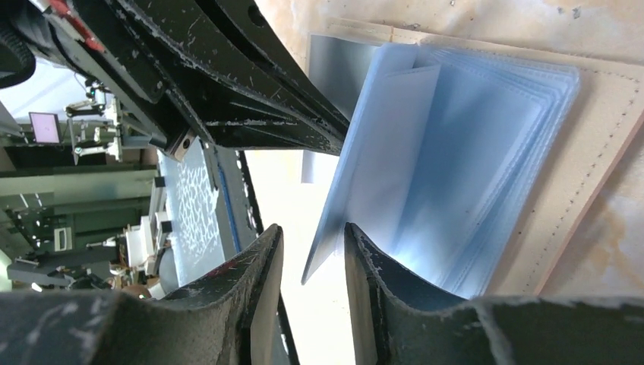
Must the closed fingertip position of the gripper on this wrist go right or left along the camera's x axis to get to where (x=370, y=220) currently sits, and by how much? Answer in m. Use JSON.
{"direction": "right", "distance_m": 0.025}

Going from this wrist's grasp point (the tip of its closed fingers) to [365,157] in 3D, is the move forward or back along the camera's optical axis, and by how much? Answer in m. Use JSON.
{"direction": "back", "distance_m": 0.023}

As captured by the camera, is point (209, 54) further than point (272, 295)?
Yes

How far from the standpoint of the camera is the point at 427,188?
0.145m

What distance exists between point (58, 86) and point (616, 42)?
3.994 meters

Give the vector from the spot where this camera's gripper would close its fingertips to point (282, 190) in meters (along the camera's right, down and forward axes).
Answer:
(-0.030, -0.016, 0.131)

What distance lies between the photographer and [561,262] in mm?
106

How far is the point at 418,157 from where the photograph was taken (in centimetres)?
14.6

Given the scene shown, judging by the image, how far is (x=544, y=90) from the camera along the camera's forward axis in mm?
105

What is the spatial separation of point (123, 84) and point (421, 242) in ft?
0.482

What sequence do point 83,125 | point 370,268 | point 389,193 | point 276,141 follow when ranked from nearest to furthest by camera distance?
point 370,268 → point 389,193 → point 276,141 → point 83,125

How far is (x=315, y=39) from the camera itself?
21.0cm

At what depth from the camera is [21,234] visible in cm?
398.7

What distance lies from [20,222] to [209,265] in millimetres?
4975

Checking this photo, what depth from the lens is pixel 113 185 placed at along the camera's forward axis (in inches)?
189.95

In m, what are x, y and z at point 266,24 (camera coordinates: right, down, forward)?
(-0.025, -0.070, 0.143)

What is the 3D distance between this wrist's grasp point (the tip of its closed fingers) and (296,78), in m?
0.070

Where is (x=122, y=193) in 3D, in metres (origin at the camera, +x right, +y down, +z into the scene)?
(-3.044, 0.133, 4.967)

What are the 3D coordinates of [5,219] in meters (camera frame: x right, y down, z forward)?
(-3.750, 0.409, 3.847)

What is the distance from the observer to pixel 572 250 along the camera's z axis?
0.340 feet

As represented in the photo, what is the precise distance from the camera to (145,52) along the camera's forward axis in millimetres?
125

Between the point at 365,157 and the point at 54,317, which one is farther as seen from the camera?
the point at 365,157

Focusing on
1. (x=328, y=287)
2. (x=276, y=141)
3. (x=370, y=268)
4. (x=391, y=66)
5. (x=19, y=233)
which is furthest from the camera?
(x=19, y=233)

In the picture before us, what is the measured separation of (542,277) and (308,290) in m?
0.175

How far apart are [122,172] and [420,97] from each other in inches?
226.62

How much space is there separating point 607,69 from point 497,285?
0.264ft

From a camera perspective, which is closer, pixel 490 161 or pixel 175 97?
pixel 490 161
